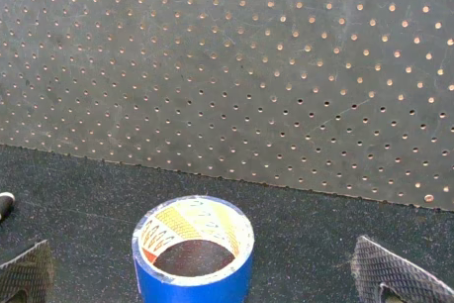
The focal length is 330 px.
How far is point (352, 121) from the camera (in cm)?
31.9
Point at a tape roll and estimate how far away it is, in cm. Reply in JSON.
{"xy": [192, 238], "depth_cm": 30.0}
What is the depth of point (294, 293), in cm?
25.5
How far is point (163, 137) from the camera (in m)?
0.386
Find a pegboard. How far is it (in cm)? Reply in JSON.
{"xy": [328, 84], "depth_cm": 31.1}
